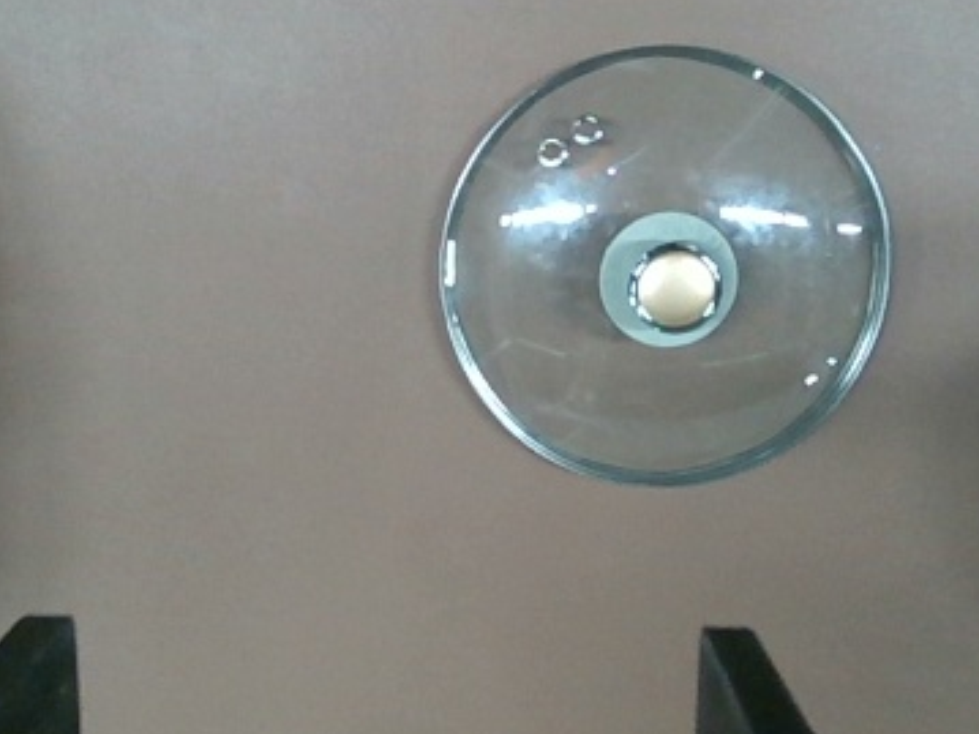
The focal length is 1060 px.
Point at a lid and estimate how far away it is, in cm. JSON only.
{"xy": [669, 233], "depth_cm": 53.7}
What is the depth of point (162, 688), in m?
0.62
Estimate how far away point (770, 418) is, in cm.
58.4
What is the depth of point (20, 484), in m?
0.61
